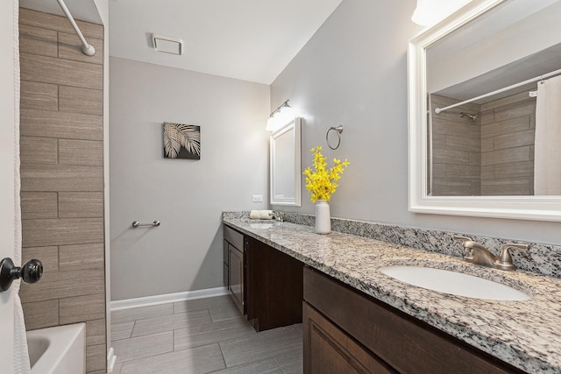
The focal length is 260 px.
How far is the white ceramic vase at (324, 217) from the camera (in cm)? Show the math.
Edge pixels: (323, 200), (323, 234)
Actual span: about 22.4 cm
Span in the image = 234 - 200 = 34 px
Depth = focal length * actual span / span in the image = 260 * 22.4 / 34 = 171.3 cm
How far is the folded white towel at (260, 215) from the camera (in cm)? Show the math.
Edge pixels: (249, 214), (273, 214)
Actual span: about 25.4 cm
Span in the image = 273 - 249 = 24 px
Depth = focal length * actual span / span in the image = 260 * 25.4 / 24 = 275.2 cm
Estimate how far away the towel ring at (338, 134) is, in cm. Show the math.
Edge pixels: (339, 125), (334, 150)
Actual span: about 18.4 cm
Span in the image = sqrt((339 - 334)^2 + (150 - 125)^2) = 25 px
Depth = focal length * actual span / span in the image = 260 * 18.4 / 25 = 191.4 cm
